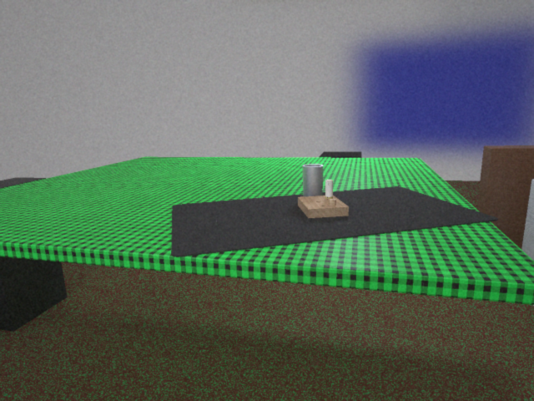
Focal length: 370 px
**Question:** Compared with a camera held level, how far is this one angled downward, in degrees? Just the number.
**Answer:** 14

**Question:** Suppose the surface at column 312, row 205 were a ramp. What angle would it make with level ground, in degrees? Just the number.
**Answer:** 1

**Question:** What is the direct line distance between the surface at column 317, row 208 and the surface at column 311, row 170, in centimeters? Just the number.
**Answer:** 15

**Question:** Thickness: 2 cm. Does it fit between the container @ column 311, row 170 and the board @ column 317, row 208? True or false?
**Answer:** true

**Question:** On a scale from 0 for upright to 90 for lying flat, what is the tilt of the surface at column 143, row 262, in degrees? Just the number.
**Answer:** 0

